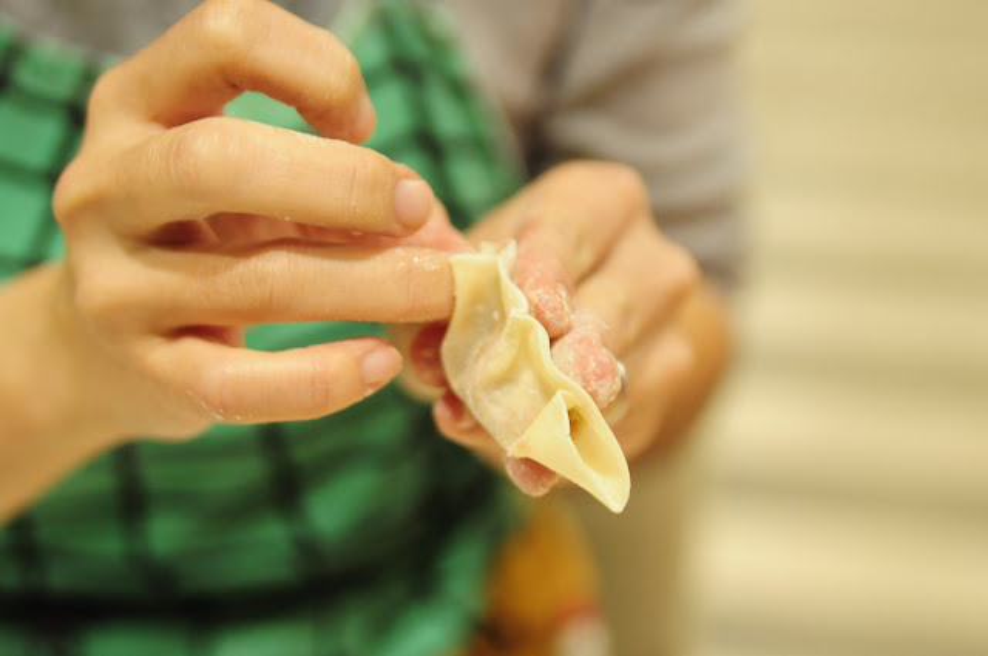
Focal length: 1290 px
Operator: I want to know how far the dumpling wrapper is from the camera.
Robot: about 0.31 metres
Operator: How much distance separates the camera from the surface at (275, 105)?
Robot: about 0.30 metres
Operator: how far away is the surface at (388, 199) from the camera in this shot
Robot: about 0.29 metres
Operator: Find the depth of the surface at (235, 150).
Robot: about 0.28 metres
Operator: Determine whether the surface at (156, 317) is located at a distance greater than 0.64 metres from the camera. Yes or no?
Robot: no
